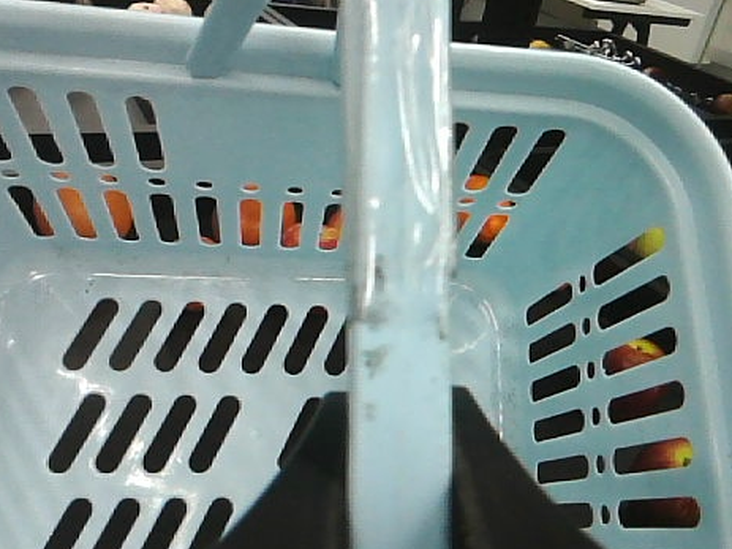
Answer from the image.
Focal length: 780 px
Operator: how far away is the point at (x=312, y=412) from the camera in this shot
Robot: 336 millimeters
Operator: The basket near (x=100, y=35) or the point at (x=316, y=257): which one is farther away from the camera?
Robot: the point at (x=316, y=257)
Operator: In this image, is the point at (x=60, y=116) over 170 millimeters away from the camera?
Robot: yes
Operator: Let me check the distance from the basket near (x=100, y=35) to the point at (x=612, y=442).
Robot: 201 millimeters
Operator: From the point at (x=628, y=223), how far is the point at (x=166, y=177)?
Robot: 159 millimeters
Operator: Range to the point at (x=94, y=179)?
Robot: 277 millimeters
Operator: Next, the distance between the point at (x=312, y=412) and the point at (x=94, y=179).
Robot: 131 millimeters
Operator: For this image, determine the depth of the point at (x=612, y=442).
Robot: 259 millimeters
